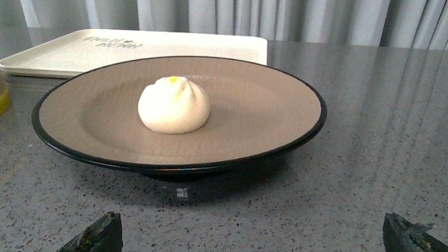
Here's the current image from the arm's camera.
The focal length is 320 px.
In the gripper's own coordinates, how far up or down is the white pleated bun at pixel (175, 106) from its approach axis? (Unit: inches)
down by 1.0 inches
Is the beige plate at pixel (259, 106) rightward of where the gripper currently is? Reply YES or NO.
YES
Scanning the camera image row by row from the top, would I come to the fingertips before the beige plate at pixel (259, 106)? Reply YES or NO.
NO
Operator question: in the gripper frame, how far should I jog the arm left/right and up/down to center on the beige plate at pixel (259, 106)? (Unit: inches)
right by 1.1 inches, down by 1.7 inches
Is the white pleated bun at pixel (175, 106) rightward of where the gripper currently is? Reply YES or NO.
NO
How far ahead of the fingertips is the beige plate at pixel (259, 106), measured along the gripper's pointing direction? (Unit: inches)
7.9 inches
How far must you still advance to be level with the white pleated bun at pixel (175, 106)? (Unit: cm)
15.3 centimetres
